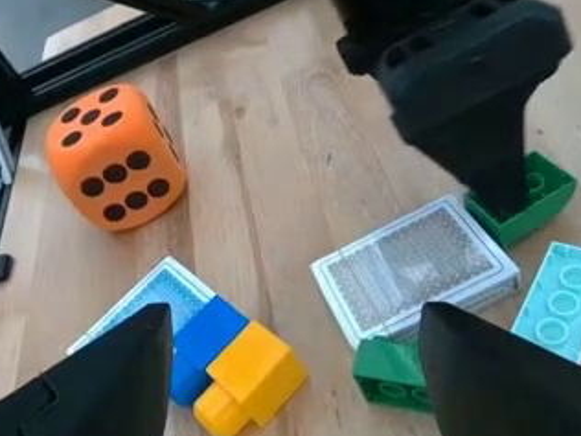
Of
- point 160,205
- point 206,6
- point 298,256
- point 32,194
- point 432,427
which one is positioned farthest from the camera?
point 206,6

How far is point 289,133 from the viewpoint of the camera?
0.46 metres

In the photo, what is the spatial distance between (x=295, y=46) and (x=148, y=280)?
26.8 centimetres

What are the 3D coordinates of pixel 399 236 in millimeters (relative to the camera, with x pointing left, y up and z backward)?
(-60, -10, -340)

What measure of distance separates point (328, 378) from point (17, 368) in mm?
226

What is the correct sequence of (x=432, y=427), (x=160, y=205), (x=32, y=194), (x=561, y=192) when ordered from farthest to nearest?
1. (x=32, y=194)
2. (x=160, y=205)
3. (x=561, y=192)
4. (x=432, y=427)

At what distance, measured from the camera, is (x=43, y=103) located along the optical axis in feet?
2.07

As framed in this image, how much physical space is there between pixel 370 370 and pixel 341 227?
12.3 centimetres

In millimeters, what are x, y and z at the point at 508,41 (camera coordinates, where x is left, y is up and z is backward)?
(-65, 53, -185)

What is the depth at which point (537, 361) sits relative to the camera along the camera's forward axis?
0.08 m

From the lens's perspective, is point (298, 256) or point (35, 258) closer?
point (298, 256)

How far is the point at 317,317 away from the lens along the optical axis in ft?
1.13

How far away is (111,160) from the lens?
40.4cm

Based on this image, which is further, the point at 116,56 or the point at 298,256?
the point at 116,56

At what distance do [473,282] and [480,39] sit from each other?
0.15 metres

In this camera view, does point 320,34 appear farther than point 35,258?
Yes

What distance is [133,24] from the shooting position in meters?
0.64

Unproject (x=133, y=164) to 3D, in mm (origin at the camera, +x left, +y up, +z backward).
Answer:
(112, 38, -411)

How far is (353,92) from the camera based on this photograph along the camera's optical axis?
18.39 inches

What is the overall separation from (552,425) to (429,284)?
247mm

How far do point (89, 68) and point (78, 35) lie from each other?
128 millimetres

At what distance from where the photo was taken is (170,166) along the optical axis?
16.93 inches

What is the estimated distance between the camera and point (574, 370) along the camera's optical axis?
0.08 meters
